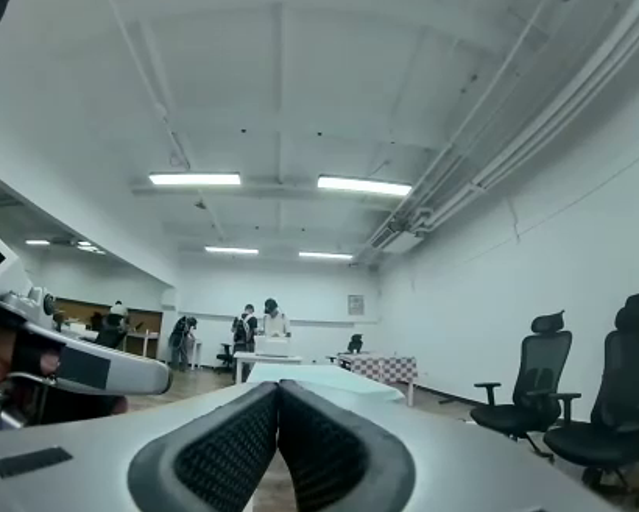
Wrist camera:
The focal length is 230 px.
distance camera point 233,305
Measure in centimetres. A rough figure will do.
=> 548
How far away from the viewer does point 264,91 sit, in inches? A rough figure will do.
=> 93
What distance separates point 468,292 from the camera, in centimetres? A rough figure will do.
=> 330
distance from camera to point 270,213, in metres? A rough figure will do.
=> 4.33
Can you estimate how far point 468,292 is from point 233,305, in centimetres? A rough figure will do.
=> 494
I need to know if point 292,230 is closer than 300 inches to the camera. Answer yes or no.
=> yes
